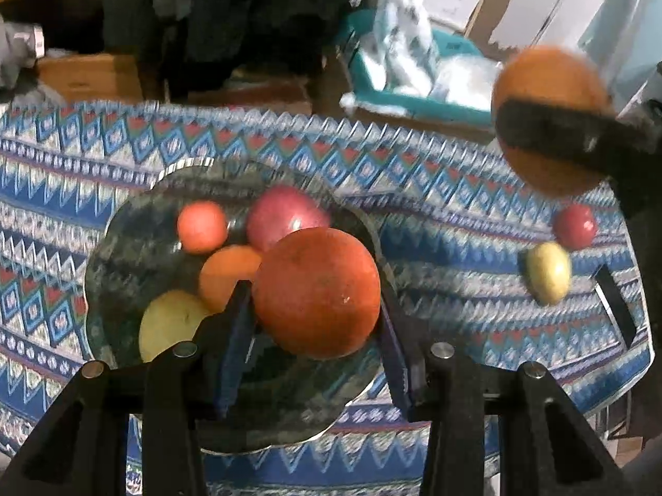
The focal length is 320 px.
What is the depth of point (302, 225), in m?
0.24
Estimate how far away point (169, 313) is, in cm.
19.3
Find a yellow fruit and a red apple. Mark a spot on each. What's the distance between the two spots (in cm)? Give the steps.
Yellow fruit: pixel (547, 262), depth ≈ 30.7 cm
Red apple: pixel (282, 210), depth ≈ 23.8 cm
Difference in the image plane ≈ 31.4 cm
Depth difference = 30.7 − 23.8 = 6.9 cm
Total distance = √(difference in the image plane² + depth difference²) = √(31.4² + 6.9²) = 32.1 cm
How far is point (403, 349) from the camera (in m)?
0.08
